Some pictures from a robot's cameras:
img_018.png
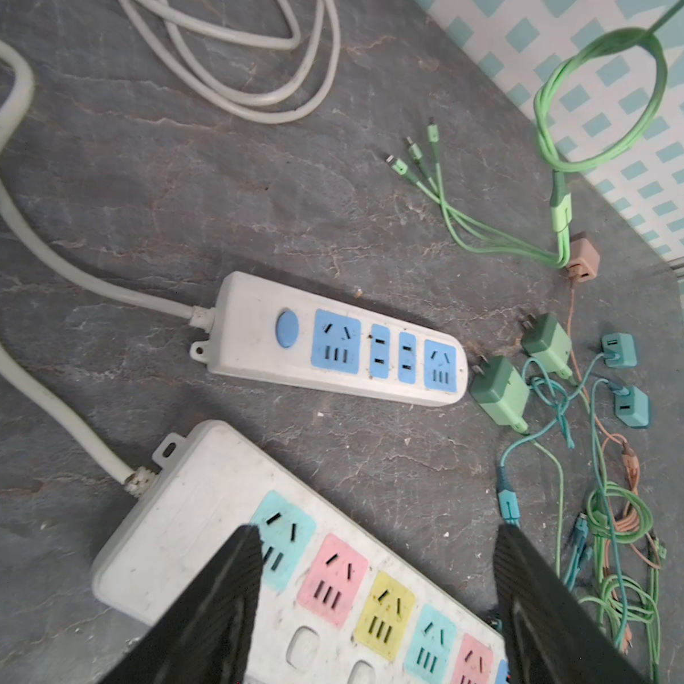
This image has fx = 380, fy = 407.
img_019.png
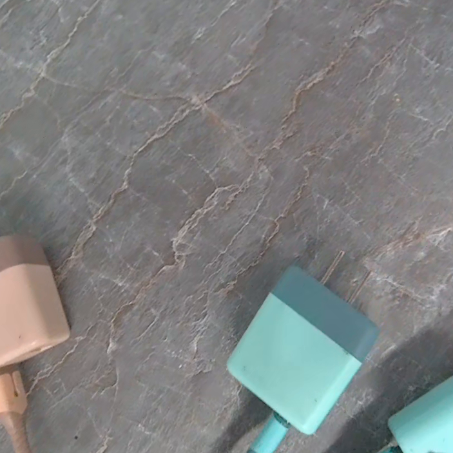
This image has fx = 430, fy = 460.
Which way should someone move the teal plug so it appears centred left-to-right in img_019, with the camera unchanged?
left
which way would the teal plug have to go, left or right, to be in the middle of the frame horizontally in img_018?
left
